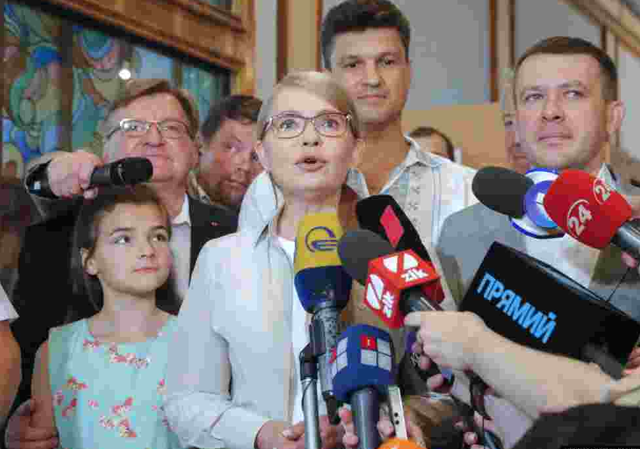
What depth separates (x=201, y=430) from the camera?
1.73 meters

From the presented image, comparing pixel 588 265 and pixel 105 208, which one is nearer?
pixel 588 265

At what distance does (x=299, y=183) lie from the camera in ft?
5.92

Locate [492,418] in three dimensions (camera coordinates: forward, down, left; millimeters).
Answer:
(1232, 255, -227)

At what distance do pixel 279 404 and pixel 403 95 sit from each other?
0.99m

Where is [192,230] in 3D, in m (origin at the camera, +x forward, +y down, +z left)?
(2.32, 0.01, 0.32)

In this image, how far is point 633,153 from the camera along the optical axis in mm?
8504

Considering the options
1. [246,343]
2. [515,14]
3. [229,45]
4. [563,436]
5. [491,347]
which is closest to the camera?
[563,436]

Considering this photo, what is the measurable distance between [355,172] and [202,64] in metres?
1.95

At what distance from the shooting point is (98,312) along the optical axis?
222cm

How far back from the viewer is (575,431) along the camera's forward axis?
73 centimetres

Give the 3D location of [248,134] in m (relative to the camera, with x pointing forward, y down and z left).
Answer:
(2.79, -0.27, 0.21)

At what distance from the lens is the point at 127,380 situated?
2061 millimetres

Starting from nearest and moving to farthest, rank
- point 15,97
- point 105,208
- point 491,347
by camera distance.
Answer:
point 491,347 < point 105,208 < point 15,97

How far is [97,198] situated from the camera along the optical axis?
7.30ft

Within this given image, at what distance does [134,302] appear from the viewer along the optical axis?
2168 mm

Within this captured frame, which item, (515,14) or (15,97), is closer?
(15,97)

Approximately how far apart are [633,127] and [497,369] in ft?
26.5

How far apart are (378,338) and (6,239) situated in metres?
2.04

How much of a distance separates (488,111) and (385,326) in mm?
2570

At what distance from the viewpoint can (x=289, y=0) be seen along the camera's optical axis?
14.7ft

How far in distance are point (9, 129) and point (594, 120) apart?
6.41 feet

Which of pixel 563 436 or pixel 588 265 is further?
pixel 588 265
